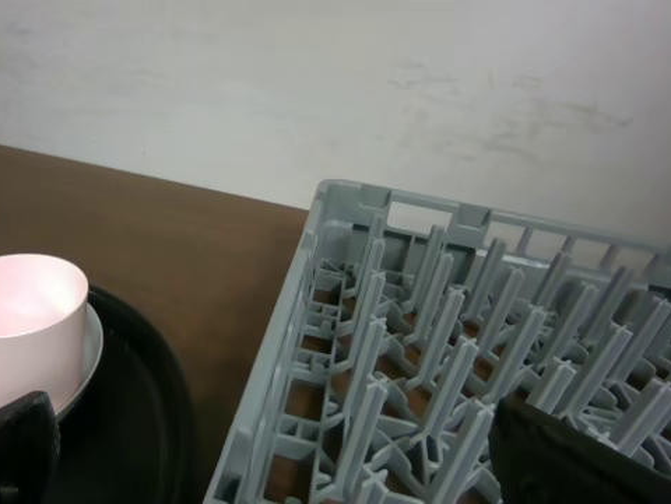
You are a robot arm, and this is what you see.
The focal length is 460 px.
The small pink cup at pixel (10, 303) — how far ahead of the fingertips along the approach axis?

about 0.167 metres

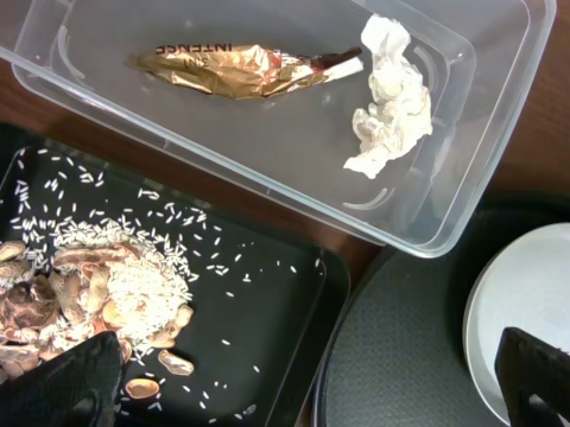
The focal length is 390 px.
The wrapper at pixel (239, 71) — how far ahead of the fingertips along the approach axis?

about 0.225 metres

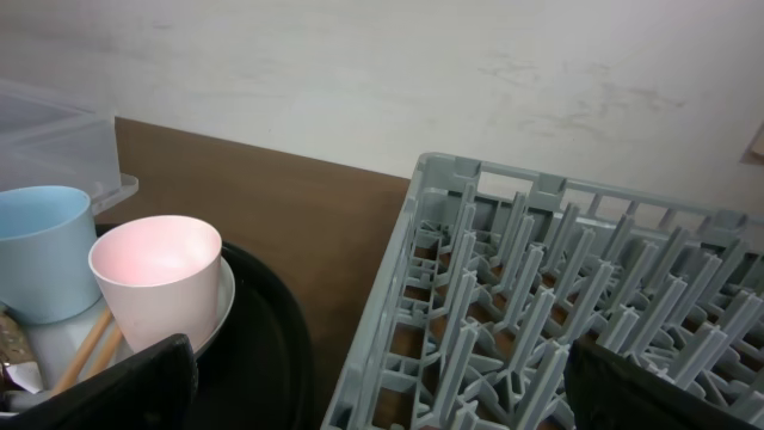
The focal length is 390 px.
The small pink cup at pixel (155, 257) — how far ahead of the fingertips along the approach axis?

about 0.168 metres

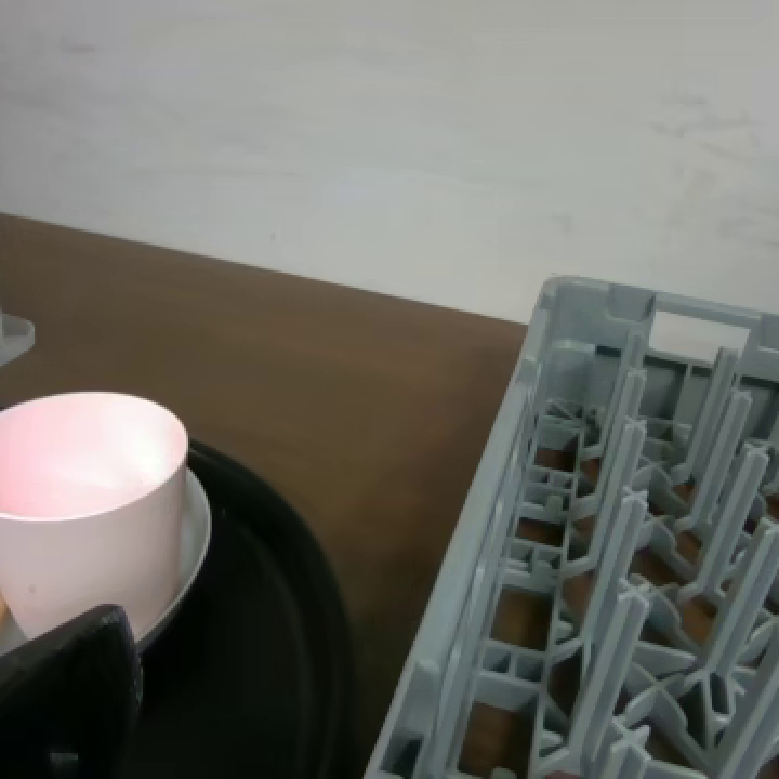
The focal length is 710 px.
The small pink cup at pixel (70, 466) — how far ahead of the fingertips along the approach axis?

about 0.169 metres

